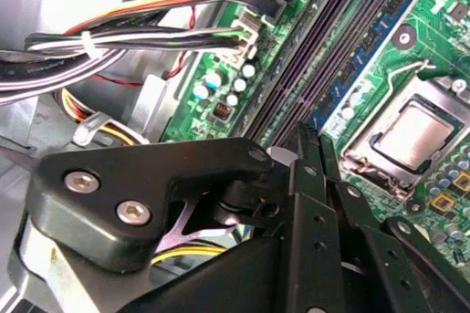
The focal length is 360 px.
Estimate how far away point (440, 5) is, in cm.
16.5
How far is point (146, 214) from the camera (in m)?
0.075
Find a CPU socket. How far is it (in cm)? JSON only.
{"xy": [405, 139], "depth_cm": 19.7}
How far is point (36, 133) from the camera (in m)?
0.176
